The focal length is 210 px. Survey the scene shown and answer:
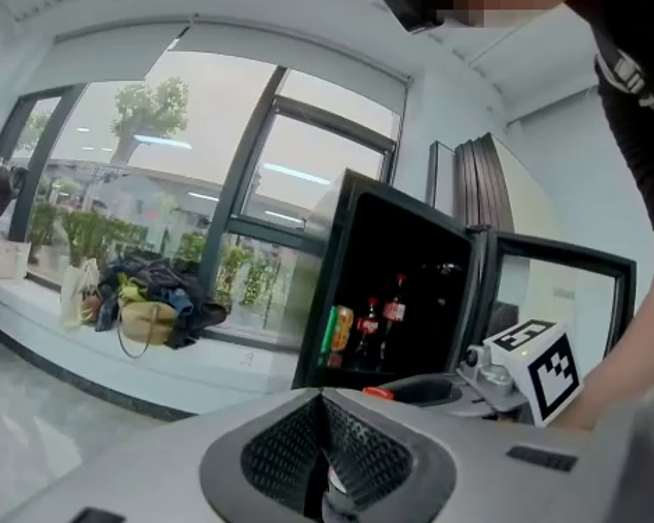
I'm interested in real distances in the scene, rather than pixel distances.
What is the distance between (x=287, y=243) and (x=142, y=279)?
0.744 meters

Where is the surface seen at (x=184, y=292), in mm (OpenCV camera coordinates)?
(-629, 122, 816)

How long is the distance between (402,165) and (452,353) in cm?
119.8

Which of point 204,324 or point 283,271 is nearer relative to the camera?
point 204,324

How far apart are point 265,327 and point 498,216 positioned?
1258mm

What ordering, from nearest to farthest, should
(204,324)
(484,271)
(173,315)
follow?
(484,271), (173,315), (204,324)

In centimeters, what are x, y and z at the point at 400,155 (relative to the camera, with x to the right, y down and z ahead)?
(48.5, -70.7, 131.4)

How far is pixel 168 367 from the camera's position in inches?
27.80

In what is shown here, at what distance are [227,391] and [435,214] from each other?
3.321ft

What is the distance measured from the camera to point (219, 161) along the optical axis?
1107 millimetres

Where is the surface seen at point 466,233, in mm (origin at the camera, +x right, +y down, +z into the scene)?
(328, -73, 454)

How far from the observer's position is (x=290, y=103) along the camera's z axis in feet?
3.887

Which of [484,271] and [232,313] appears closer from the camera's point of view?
[484,271]

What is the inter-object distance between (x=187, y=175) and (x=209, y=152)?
18.4cm

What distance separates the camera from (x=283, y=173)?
3.953 ft

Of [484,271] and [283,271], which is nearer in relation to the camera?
[484,271]

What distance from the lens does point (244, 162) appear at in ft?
3.555

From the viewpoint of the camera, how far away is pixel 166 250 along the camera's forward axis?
40.20 inches

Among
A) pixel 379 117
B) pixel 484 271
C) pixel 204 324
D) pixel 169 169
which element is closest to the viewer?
pixel 484 271

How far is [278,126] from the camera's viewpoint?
47.46 inches

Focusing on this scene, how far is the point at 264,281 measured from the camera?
114.9 cm

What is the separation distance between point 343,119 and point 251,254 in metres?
1.059

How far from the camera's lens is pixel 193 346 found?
86.9cm
